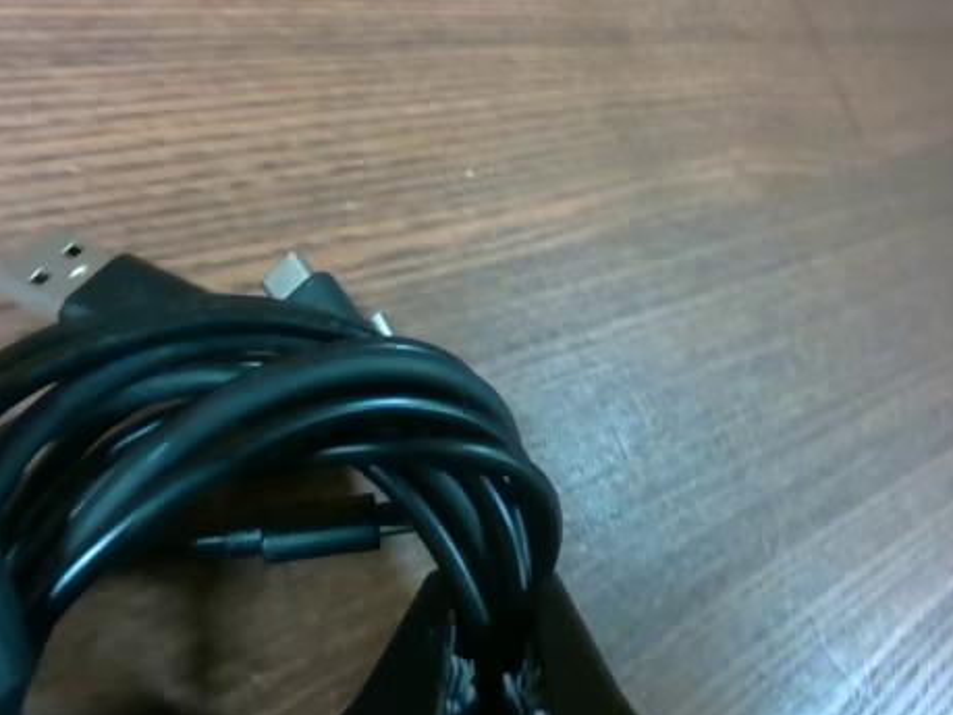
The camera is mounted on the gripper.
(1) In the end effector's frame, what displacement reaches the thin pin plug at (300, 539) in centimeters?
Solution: 2.9cm left, 0.5cm up, 0.9cm forward.
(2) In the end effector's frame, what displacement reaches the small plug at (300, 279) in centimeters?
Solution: 3.2cm left, 3.7cm up, 3.5cm forward.
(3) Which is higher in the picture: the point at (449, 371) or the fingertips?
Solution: The point at (449, 371).
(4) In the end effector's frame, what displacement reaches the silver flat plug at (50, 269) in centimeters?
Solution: 6.5cm left, 4.2cm up, 2.5cm forward.
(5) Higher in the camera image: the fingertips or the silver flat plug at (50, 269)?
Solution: The silver flat plug at (50, 269).
